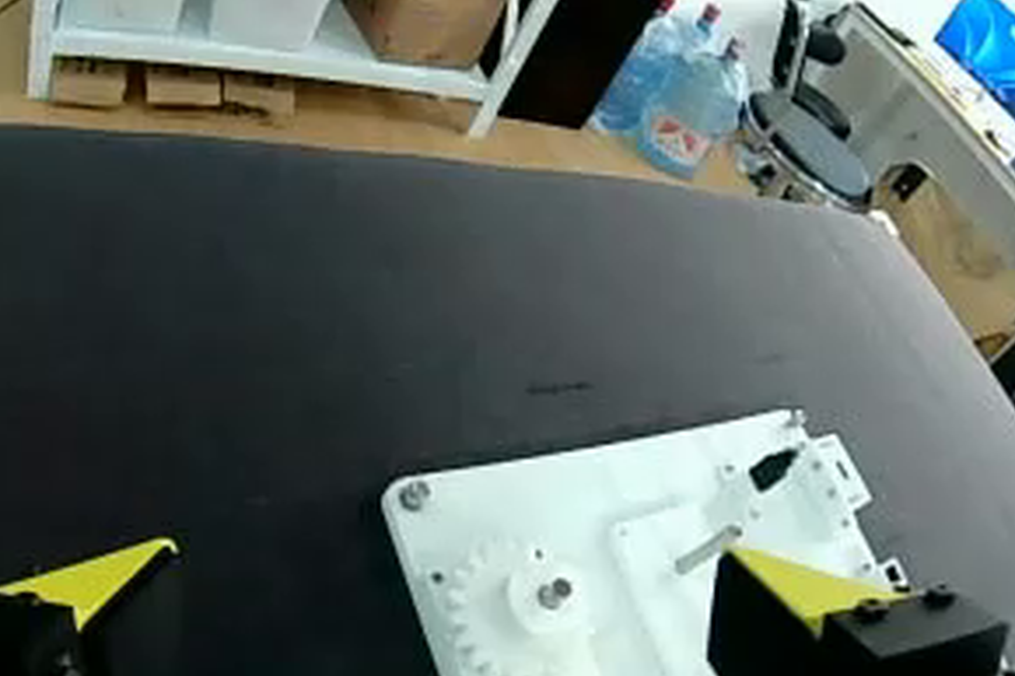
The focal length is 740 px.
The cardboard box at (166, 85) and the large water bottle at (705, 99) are 138.4 centimeters apart.
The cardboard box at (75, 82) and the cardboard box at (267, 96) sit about 42.2 centimeters from each other.
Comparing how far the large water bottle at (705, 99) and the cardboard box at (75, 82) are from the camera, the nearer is the cardboard box.
